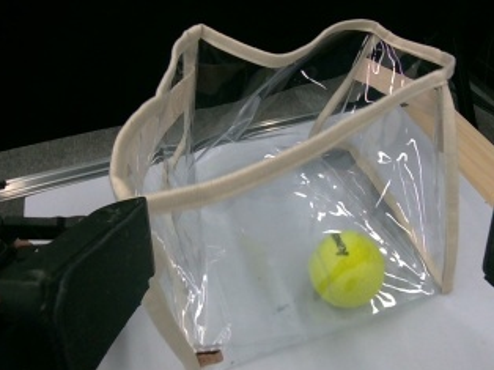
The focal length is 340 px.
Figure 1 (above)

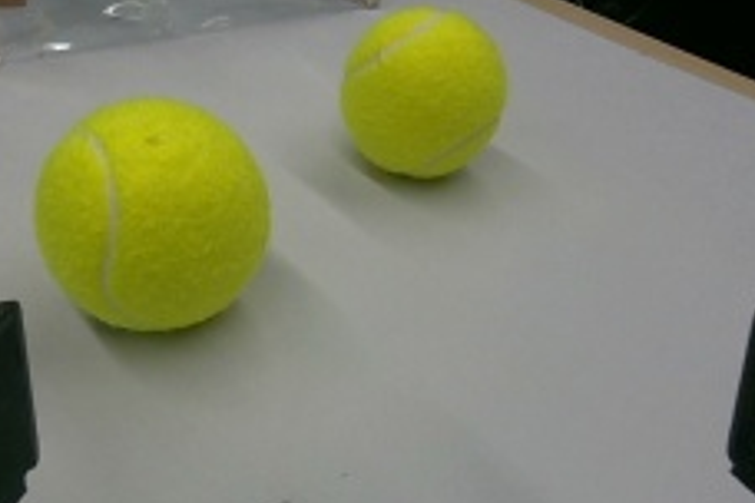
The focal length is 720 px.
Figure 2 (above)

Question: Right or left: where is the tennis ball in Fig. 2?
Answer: Left

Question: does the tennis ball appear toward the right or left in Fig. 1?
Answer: Right

